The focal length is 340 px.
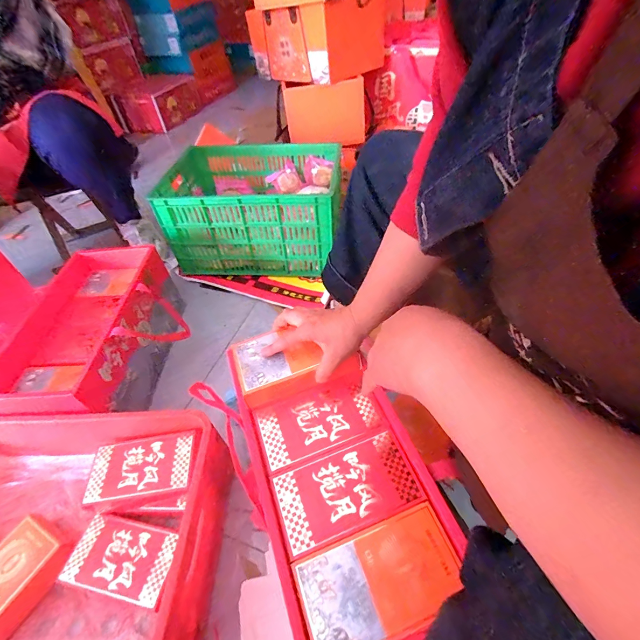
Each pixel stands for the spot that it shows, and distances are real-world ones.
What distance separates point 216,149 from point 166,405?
2.775 ft

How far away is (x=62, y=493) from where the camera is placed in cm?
62.9

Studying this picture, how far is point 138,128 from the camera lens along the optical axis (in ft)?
6.84

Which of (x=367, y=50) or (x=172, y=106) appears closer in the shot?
(x=367, y=50)

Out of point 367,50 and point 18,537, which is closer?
point 18,537

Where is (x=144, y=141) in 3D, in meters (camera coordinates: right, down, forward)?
(-1.104, -1.117, 2.154)

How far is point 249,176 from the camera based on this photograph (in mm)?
1164

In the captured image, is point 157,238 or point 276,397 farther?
point 157,238

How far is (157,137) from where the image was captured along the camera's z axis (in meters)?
2.21

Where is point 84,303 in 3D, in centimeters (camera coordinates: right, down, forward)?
(-53.7, -3.9, 78.4)

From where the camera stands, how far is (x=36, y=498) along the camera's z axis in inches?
24.58

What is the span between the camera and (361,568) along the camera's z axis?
35.8 centimetres

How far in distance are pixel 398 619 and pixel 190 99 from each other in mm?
2938

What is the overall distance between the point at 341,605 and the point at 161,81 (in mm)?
2870

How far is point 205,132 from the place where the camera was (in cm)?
185.3

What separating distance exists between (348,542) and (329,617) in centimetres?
6.6

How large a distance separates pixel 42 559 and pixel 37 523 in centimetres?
6.8

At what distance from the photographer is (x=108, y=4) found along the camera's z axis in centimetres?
199.1

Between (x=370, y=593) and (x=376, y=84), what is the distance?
140.3cm

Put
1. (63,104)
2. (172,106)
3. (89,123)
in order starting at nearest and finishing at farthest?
(63,104) < (89,123) < (172,106)

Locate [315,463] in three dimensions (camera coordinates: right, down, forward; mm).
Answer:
(-5, 180, 431)

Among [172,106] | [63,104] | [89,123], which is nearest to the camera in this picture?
[63,104]

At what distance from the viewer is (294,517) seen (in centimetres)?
39.4
